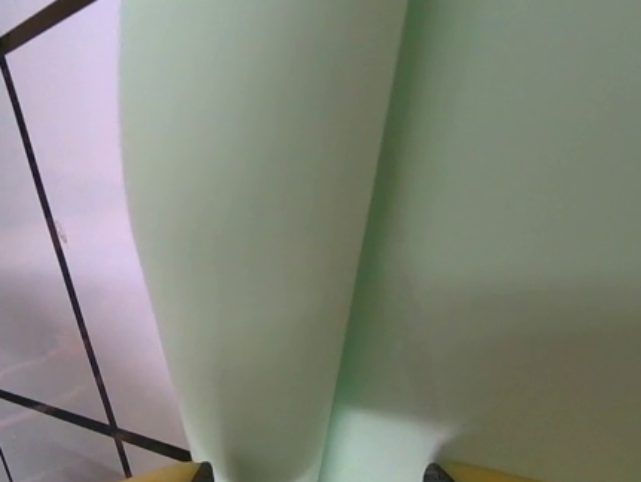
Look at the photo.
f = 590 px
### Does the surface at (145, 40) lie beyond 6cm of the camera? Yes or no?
yes

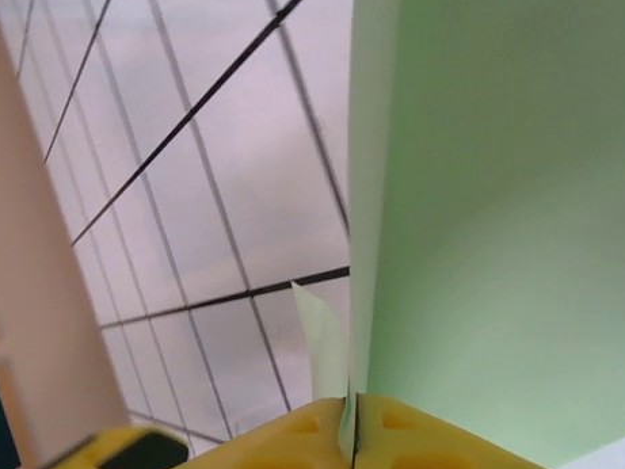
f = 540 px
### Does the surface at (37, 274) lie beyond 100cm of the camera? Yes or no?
no

